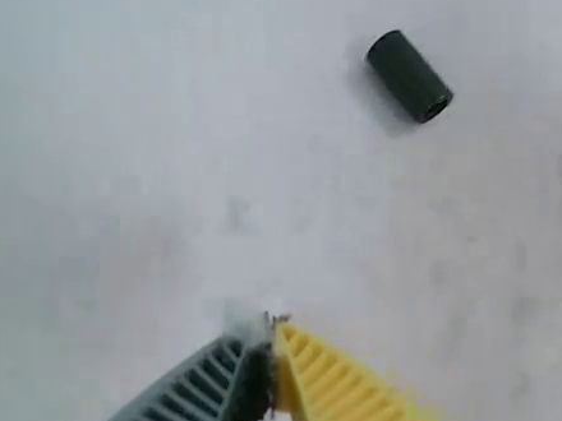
Query: What is the depth value of the short black tubular sleeve at x=409, y=75 in inches?
Result: roughly 8.7 in
Query: At what distance from the camera does the point at x=233, y=91 appear in inches?
Result: roughly 9.3 in
Query: Depth of the point at x=211, y=1 minus depth of the point at x=23, y=320 in inches?
Result: roughly 1.5 in
Query: In this picture, how far from the camera is the point at x=455, y=151 in inches?
Result: roughly 9.0 in
Query: distance camera the point at x=342, y=241
(Unit: inches)
Result: roughly 8.6 in
